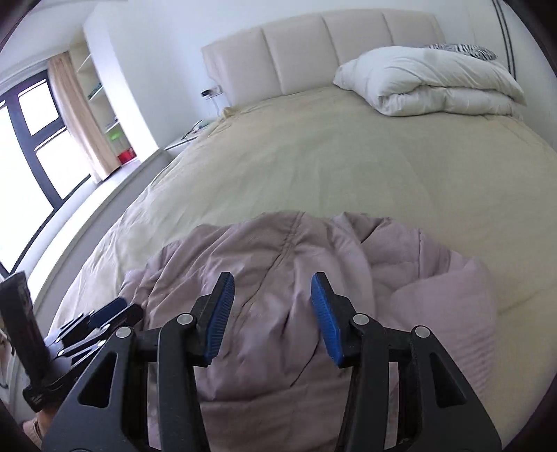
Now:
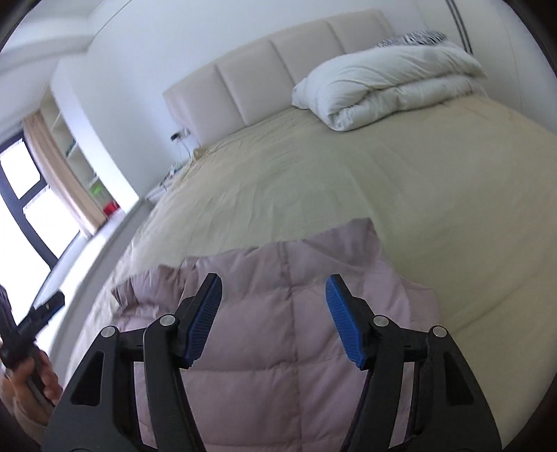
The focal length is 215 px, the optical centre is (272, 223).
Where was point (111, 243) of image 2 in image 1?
[121, 190]
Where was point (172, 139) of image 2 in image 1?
[203, 95]
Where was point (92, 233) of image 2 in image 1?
[103, 178]
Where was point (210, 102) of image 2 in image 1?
[249, 64]
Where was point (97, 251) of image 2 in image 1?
[106, 196]
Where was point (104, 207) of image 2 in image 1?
[119, 153]
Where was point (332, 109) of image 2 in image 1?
[384, 92]
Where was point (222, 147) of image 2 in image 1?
[255, 110]
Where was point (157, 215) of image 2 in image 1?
[179, 164]
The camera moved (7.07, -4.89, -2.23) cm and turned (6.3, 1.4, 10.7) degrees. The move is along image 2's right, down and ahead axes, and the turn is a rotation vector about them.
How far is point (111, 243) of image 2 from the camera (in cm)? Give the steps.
Match in image 1: (121, 190)
Lens distortion: too large to triangulate
Depth ≈ 126.6 cm
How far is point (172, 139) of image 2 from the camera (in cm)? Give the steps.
Match in image 1: (203, 95)
Lens distortion: too large to triangulate
Depth ≈ 163.7 cm
